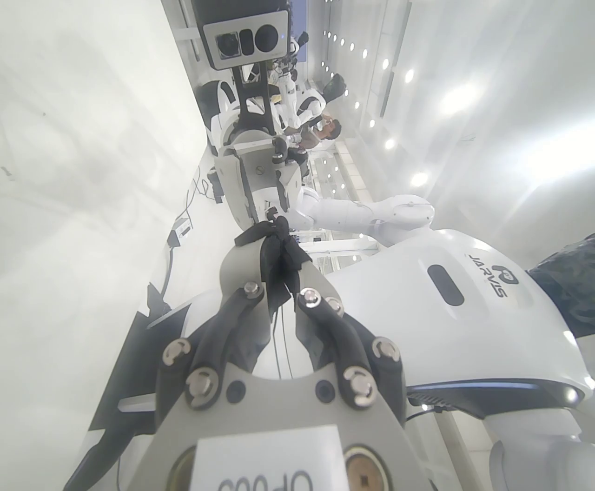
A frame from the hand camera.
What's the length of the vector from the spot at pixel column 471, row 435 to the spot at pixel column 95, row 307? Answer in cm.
about 450.7cm

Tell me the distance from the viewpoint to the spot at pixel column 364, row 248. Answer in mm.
about 5092mm

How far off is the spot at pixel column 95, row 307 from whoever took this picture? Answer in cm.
about 25.3cm

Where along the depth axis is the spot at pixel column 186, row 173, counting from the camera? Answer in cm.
about 49.5cm

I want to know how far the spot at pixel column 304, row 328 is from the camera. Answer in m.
about 0.088m

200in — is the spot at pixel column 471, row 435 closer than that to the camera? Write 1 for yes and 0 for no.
1

